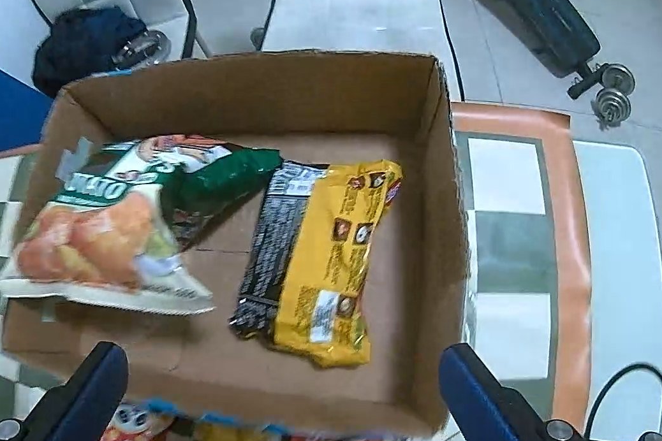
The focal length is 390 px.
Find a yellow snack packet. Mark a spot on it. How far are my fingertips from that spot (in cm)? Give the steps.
Where the fingertips would meet: at (284, 342), depth ≈ 12.9 cm
Yellow snack packet: at (300, 296), depth ≈ 27.5 cm
Forward = object depth − fingertip depth = 27.5 − 12.9 = 14.6 cm
Right of the fingertips ≈ 1.2 cm
Down from the fingertips ≈ 0.7 cm
Straight-line distance = √(forward² + right² + down²) = √(14.6² + 1.2² + 0.7²) = 14.7 cm
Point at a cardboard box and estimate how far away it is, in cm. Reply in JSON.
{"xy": [310, 106], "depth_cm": 31.6}
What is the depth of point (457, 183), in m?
0.217
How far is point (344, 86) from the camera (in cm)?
28.6
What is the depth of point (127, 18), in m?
0.827
